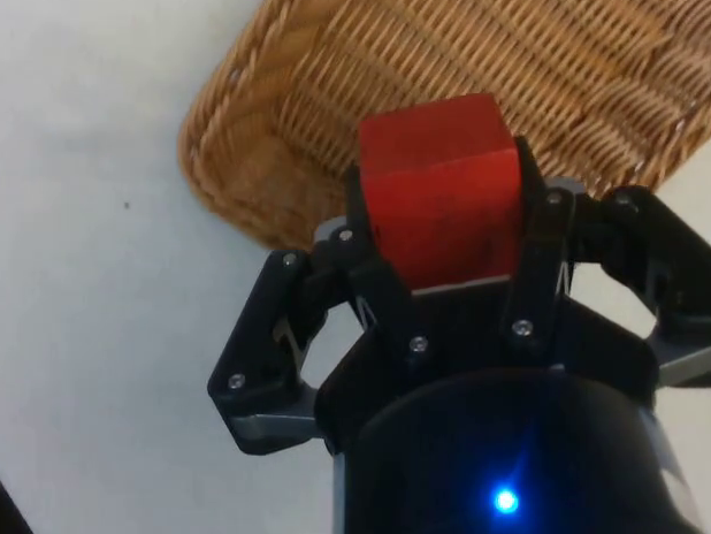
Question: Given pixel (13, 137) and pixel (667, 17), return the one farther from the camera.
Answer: Pixel (13, 137) is more distant.

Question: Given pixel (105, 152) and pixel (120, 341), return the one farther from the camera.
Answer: Pixel (120, 341) is more distant.

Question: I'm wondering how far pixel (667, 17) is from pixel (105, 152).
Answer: Roughly 29 centimetres.

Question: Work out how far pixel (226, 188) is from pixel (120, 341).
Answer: About 17 centimetres.

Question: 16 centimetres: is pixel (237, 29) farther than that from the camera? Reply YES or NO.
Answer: YES.

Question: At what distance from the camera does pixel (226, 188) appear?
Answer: Somewhere near 33 centimetres.

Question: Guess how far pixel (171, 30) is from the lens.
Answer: 35 centimetres, roughly.

